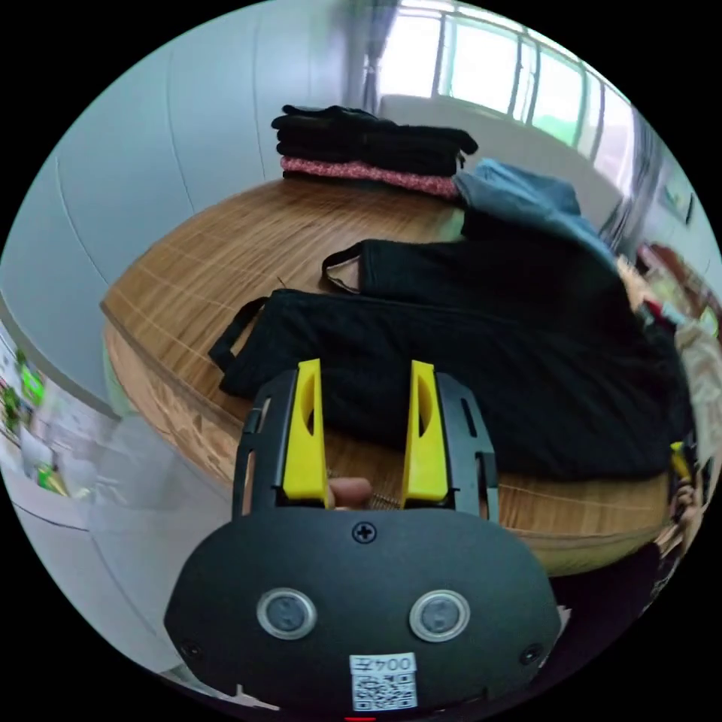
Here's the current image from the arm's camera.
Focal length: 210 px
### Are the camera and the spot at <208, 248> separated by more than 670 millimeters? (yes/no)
no

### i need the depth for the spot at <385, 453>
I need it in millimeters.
I'd estimate 189 millimeters.

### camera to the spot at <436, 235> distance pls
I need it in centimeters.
Roughly 43.3 centimeters.

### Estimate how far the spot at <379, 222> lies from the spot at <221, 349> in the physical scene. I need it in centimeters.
Somewhere around 44.6 centimeters.

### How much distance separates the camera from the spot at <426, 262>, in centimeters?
About 31.5 centimeters from the camera.

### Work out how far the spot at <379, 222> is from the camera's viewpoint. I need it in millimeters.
It's about 442 millimeters away.

